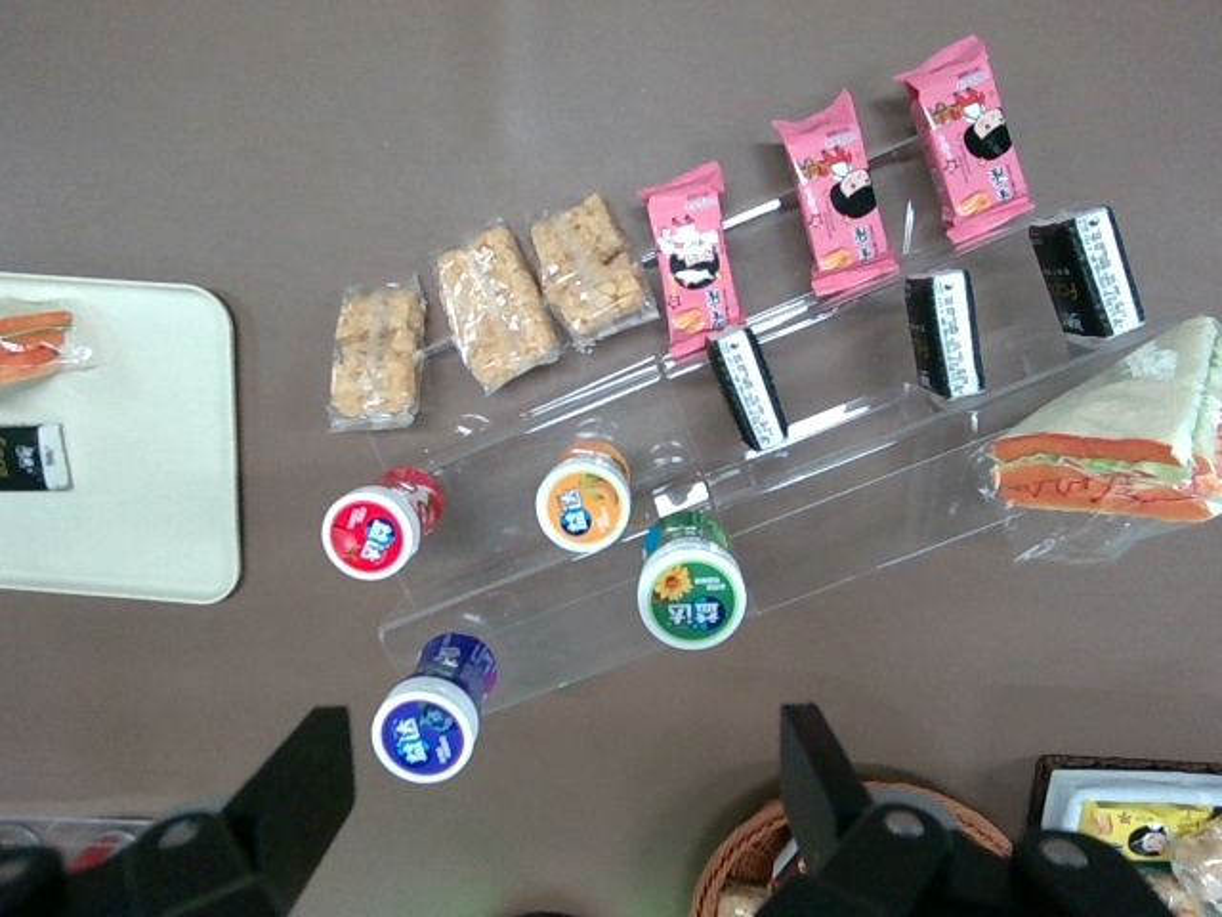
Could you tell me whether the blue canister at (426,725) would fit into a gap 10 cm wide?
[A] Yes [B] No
[A] Yes
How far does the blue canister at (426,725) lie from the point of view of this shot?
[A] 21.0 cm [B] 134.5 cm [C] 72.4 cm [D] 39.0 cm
[D] 39.0 cm
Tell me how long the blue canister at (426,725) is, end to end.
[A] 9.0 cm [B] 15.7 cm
[A] 9.0 cm
